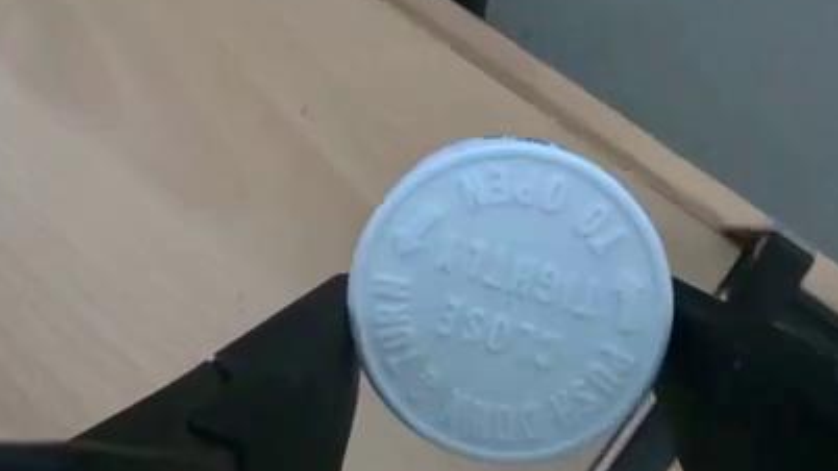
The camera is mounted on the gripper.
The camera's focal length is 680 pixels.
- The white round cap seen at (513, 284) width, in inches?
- Roughly 1.7 in
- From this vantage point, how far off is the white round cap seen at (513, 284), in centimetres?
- Roughly 8.8 cm
